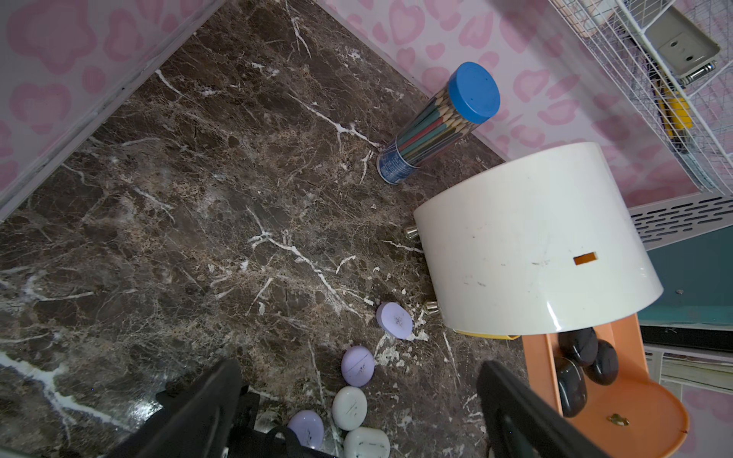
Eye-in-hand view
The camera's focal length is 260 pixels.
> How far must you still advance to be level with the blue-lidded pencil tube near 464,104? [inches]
10.0
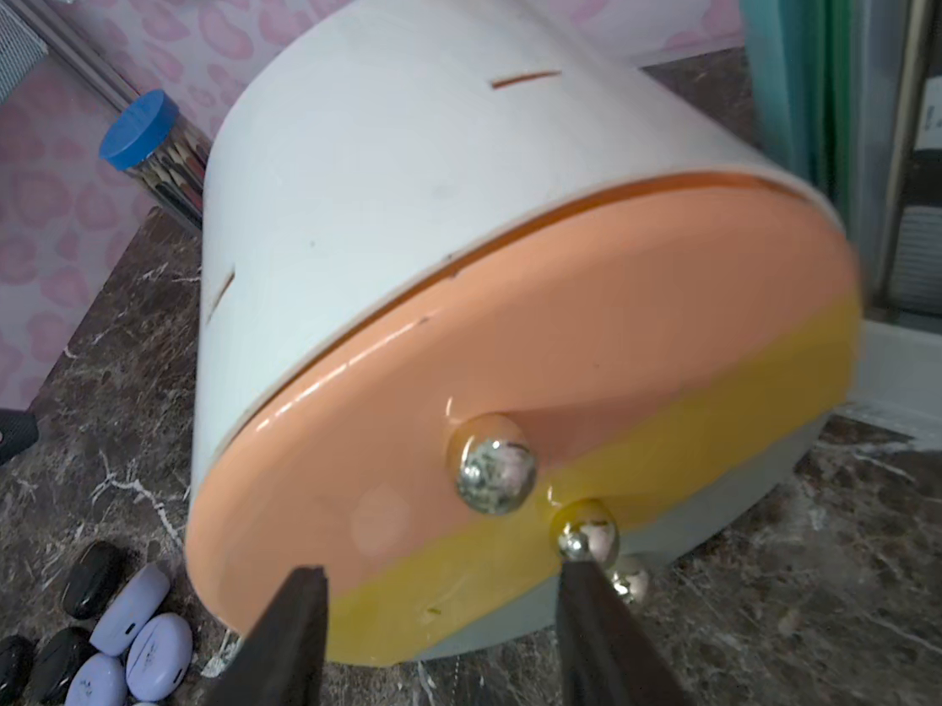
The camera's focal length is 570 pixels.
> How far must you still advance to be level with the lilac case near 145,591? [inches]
8.6
